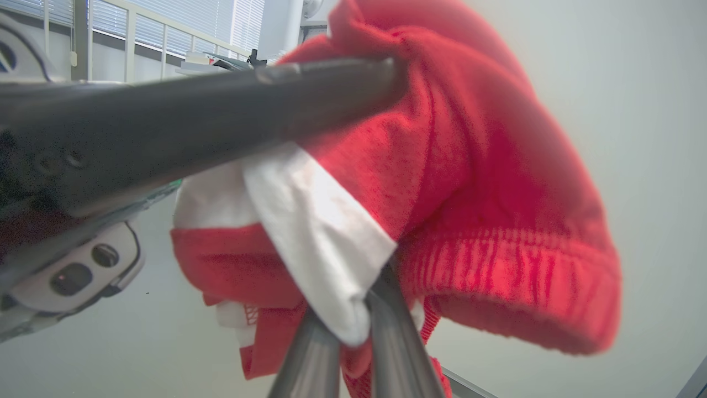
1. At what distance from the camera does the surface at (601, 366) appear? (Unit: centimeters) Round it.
Close to 56 cm.
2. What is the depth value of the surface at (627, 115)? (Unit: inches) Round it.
About 20 in from the camera.
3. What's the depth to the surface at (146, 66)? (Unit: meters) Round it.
About 1.42 m.
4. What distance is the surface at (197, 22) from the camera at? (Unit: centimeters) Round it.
Its depth is about 146 cm.
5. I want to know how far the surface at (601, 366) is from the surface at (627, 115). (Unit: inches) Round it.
My estimate is 20 in.
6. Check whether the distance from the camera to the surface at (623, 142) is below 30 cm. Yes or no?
No.
